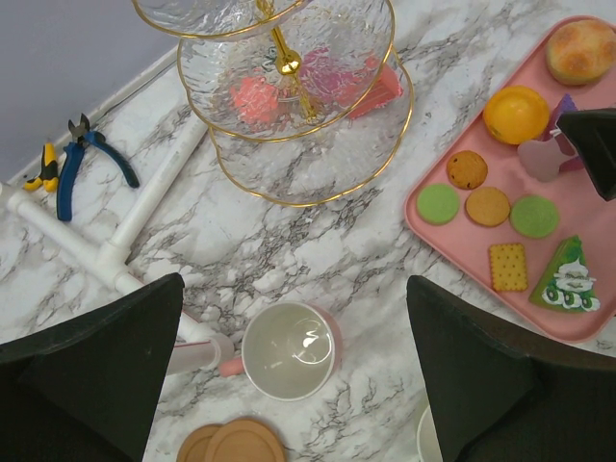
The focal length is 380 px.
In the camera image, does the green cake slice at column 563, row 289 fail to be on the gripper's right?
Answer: no
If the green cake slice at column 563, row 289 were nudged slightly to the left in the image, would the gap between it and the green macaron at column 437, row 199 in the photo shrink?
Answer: yes
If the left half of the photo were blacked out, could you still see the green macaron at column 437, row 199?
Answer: yes
